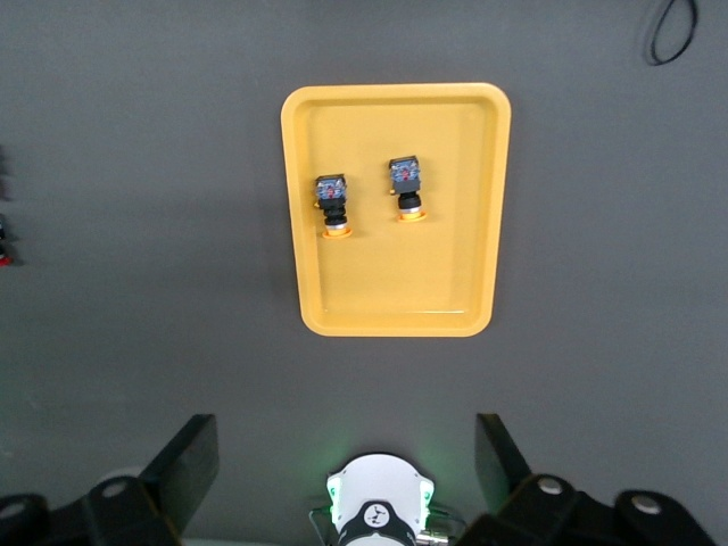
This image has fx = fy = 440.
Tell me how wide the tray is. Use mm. 268 mm
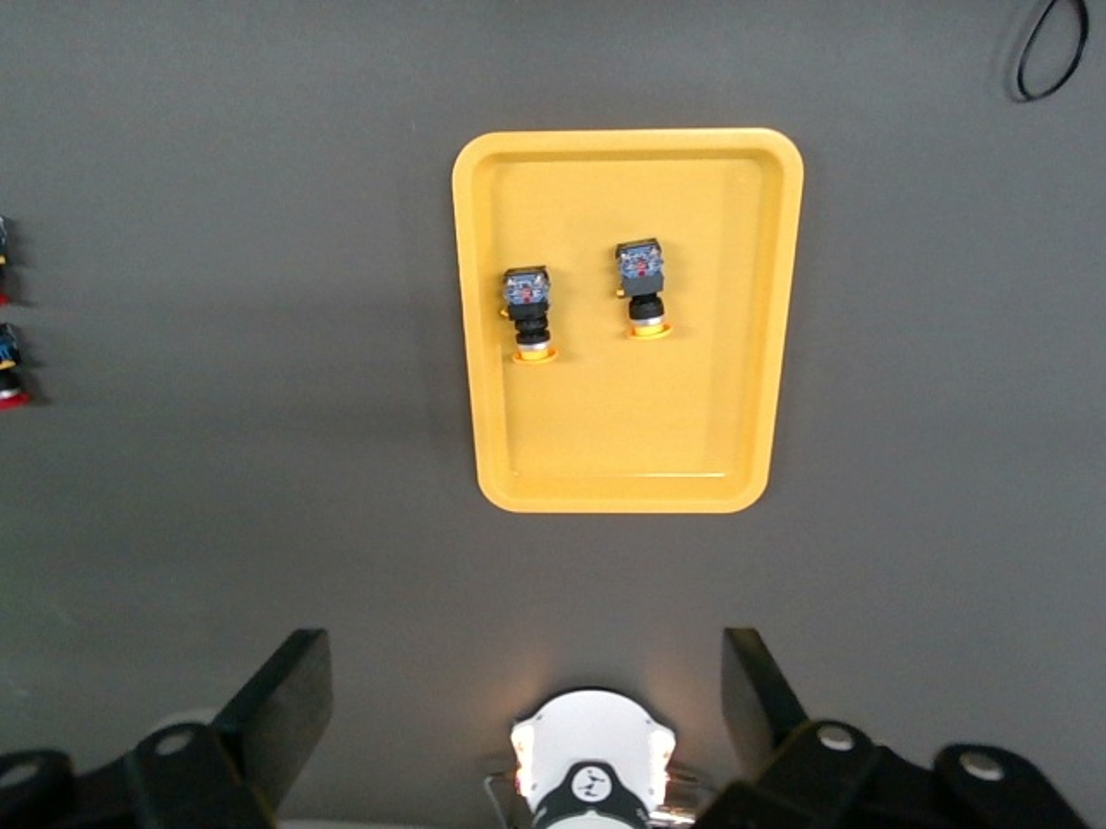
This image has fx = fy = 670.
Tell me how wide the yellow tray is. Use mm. 269 mm
